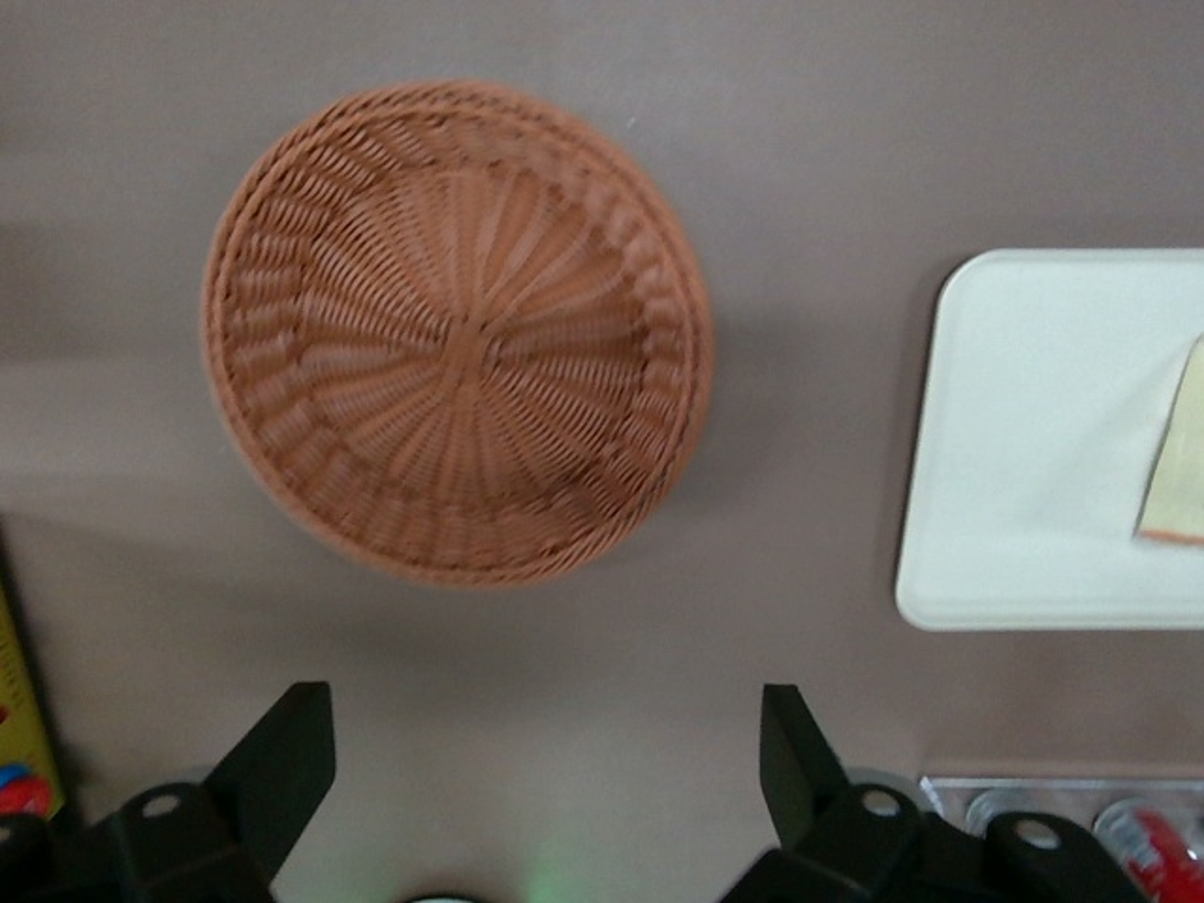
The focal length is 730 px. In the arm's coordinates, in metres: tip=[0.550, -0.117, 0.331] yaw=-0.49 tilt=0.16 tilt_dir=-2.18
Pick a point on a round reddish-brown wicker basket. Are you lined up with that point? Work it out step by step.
Round reddish-brown wicker basket: at (458, 318)
Where the gripper would land: (593, 386)
Error right in the picture ≈ -0.083 m
Error up in the picture ≈ 0.043 m
Picture right, in the arm's axes = (cos(yaw), sin(yaw)) = (cos(-0.49), sin(-0.49)) = (0.882, -0.471)
Picture up, in the arm's axes = (-sin(yaw), cos(yaw)) = (0.471, 0.882)
Move = error right × picture right + error up × picture up = -0.083 × (0.882, -0.471) + 0.043 × (0.471, 0.882) = (-0.053, 0.077) m
Goal = tip + move = (0.550, -0.117) + (-0.053, 0.077) = (0.497, -0.040) m
Distance to move = √((-0.053)² + 0.077²) = 0.093 m
Lined up (within 0.02 m)? 0.093 ≥ 0.02, so no
